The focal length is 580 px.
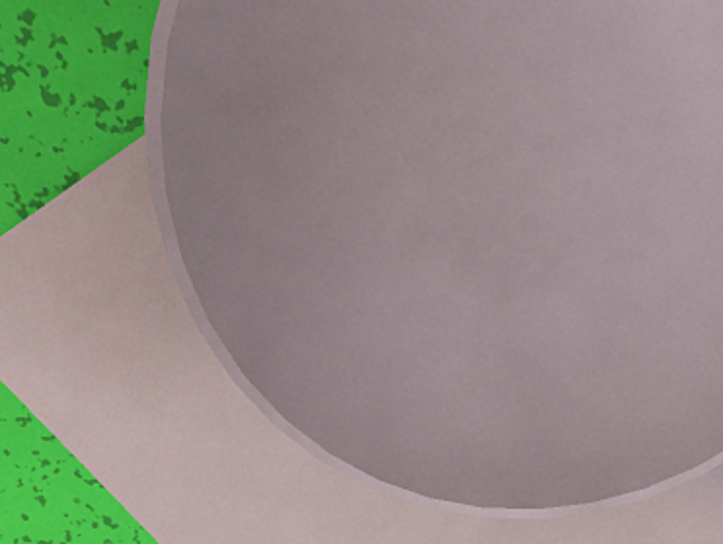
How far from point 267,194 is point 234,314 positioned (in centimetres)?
2.9

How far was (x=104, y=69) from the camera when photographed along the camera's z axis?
0.15 meters

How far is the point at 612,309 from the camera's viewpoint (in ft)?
0.51

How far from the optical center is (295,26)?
134 mm

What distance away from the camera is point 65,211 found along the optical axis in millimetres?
160

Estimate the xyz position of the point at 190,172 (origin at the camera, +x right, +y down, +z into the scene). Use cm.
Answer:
(-3.5, -2.0, 12.9)

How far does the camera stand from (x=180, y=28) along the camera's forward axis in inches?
4.68

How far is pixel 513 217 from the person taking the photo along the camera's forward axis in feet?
0.50

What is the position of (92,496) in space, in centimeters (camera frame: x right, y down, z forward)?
(-8.3, 7.0, 18.1)

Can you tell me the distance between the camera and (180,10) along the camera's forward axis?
0.386ft

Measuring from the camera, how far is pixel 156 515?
0.18m

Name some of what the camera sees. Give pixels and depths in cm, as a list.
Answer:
- bowl (548, 162): 14.8 cm
